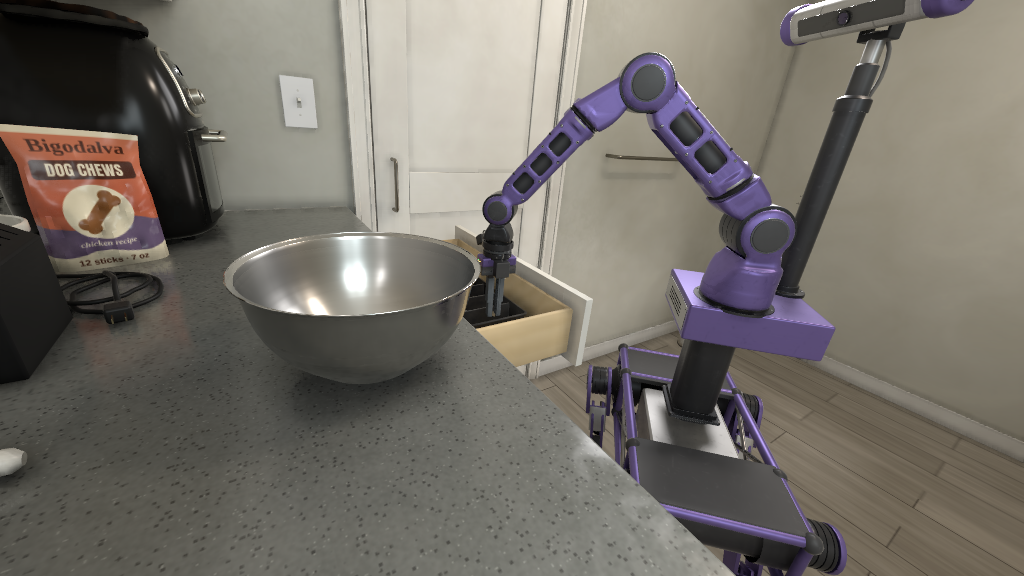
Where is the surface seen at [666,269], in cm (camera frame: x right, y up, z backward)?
(91.8, 11.0, -232.3)

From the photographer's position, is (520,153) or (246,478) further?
(520,153)

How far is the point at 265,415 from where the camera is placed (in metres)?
0.382

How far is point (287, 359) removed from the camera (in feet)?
1.223

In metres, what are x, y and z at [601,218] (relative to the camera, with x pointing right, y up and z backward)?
(0.427, 0.331, -1.864)

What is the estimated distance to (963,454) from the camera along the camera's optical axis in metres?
1.750

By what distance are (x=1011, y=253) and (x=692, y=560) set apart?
8.118ft

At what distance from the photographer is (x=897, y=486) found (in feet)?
5.080

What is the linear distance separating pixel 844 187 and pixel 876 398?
114.8 centimetres

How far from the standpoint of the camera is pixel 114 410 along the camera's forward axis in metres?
0.372

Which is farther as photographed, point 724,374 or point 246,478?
point 724,374

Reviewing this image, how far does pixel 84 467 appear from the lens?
31.4cm

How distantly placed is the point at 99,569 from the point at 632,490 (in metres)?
0.377

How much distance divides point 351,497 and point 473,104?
129.6 centimetres

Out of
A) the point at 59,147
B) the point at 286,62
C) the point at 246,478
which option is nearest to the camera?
the point at 246,478

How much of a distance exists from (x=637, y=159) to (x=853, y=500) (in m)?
1.572

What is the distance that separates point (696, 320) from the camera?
80.5 cm

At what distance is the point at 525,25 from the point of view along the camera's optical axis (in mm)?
1331

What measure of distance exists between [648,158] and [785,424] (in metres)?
1.401

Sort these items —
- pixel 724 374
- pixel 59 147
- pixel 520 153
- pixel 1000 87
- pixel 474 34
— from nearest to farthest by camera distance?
1. pixel 59 147
2. pixel 724 374
3. pixel 474 34
4. pixel 520 153
5. pixel 1000 87

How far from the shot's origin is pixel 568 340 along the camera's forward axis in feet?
2.972

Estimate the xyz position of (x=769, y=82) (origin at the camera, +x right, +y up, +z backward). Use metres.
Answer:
(1.446, 1.154, -2.194)

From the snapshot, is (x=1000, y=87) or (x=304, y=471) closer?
(x=304, y=471)
